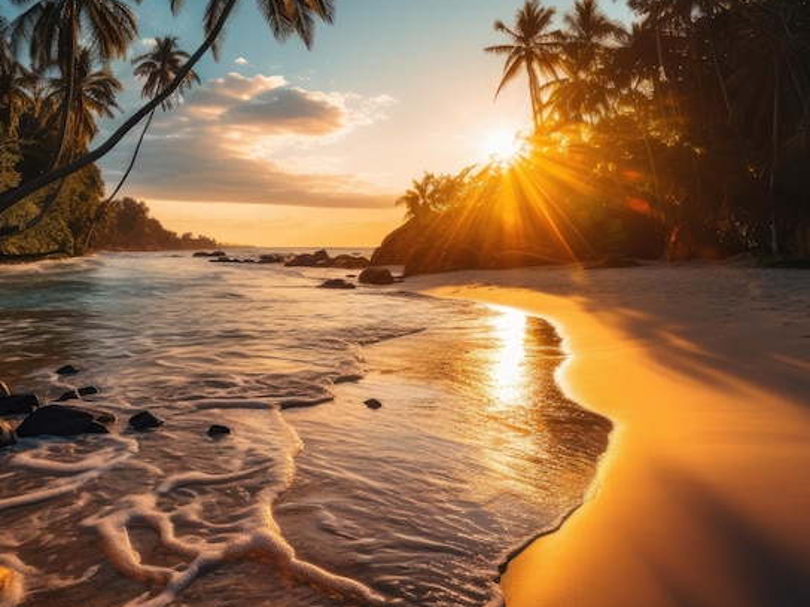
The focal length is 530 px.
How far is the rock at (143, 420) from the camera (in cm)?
519.1
